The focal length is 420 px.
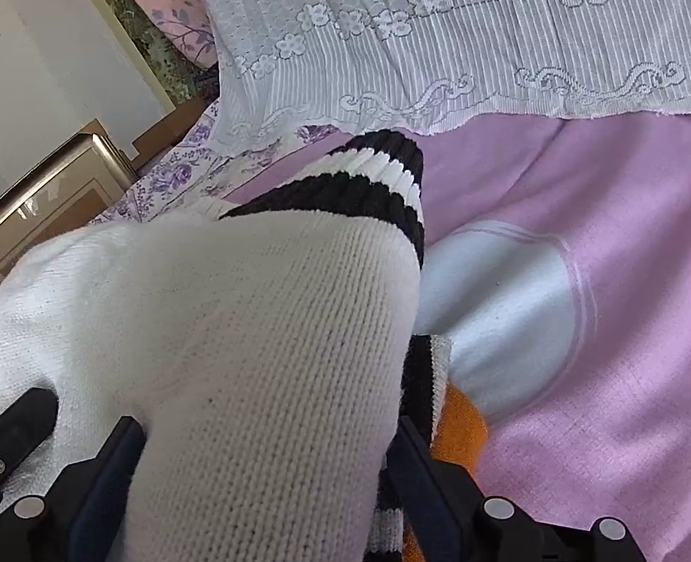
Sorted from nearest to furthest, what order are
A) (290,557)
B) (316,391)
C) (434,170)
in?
(290,557) → (316,391) → (434,170)

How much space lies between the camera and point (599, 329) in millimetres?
186

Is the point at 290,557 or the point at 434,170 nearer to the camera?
the point at 290,557

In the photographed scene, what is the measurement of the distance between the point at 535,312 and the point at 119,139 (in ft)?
4.194

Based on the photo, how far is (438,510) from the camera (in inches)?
3.09

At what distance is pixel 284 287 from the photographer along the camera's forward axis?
11.0cm

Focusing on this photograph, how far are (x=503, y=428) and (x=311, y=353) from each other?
122 millimetres

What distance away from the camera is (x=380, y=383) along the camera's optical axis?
104mm

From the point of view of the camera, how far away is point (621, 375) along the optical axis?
165 millimetres

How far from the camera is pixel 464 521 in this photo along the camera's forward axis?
0.073 m

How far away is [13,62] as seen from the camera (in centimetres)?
82.5

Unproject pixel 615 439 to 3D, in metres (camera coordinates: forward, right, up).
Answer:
(0.148, 0.121, -0.063)

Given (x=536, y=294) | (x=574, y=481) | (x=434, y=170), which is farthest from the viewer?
(x=434, y=170)

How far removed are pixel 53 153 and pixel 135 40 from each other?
437 mm

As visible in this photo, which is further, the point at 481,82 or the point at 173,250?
the point at 481,82

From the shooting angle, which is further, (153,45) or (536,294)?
(153,45)

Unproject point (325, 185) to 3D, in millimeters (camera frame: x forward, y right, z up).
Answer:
(146, -6, 33)

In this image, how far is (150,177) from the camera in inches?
22.98

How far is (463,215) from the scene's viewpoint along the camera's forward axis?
11.72 inches

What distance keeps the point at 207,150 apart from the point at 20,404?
1.849 ft

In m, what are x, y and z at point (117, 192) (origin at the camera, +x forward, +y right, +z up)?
(1.114, -0.668, 0.281)

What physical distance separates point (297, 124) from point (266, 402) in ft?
1.591

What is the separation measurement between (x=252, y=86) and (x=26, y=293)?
51.5 cm
